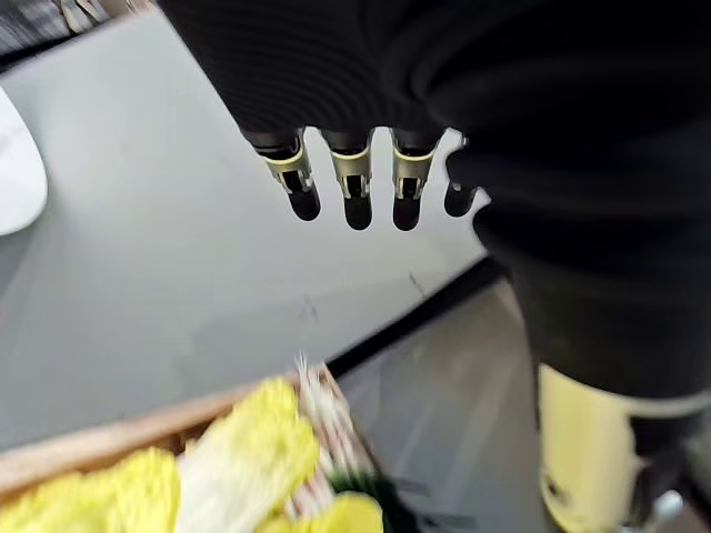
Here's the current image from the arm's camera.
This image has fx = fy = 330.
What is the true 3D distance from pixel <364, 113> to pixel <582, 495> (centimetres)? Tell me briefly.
Straight-line distance, pixel <364, 113> to pixel <582, 495>: 11.9 cm.
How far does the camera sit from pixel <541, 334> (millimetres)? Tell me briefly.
The z-distance from the camera to pixel <541, 334> is 79 mm.
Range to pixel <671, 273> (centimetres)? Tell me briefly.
Pixel <671, 273> lies at roughly 5.6 cm from the camera.
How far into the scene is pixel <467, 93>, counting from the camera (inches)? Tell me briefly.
From where the picture was taken, pixel <467, 93> is about 2.1 in away.
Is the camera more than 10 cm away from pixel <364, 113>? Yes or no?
no
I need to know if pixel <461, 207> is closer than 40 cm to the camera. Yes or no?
yes
